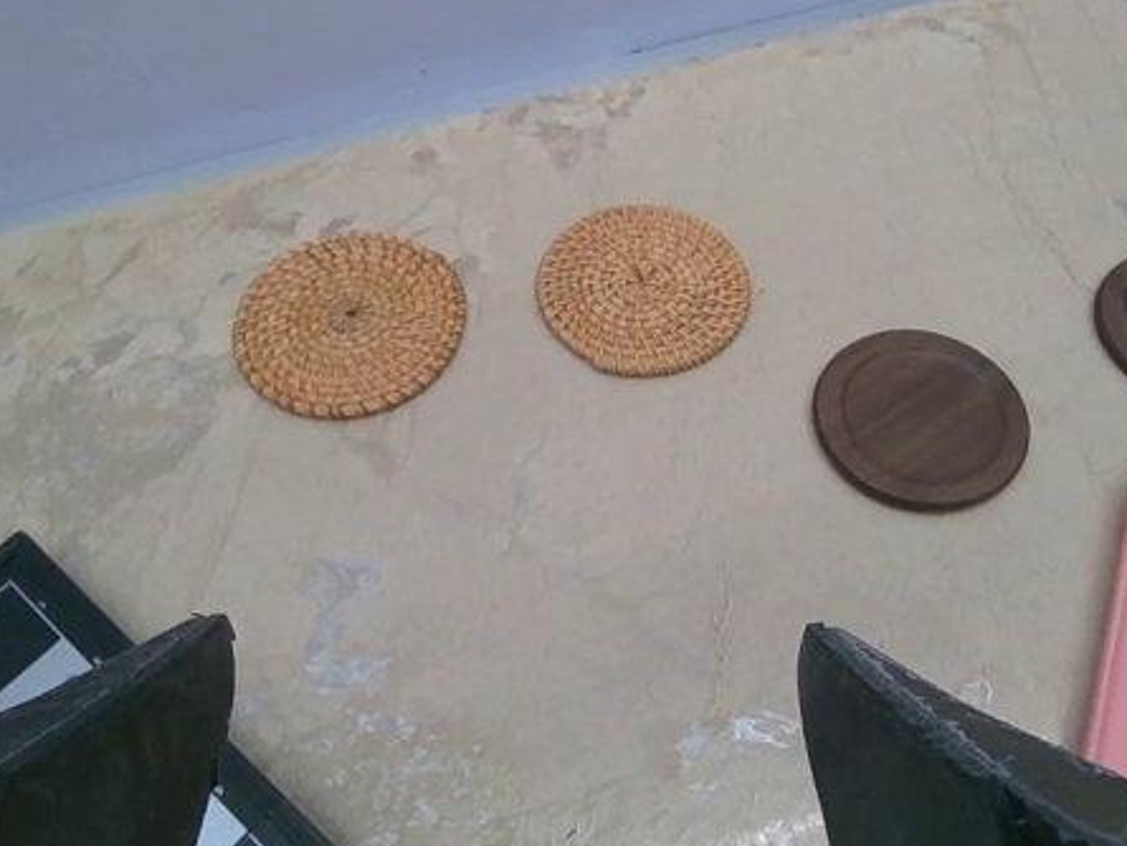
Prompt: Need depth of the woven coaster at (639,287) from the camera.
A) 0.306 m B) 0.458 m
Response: B) 0.458 m

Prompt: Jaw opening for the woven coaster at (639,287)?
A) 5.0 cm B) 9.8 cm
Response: B) 9.8 cm

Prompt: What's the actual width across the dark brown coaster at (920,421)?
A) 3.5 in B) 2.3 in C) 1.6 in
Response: A) 3.5 in

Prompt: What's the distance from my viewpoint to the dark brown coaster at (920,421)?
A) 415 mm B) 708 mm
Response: A) 415 mm

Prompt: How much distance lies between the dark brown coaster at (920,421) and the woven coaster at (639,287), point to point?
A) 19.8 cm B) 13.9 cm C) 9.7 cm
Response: B) 13.9 cm

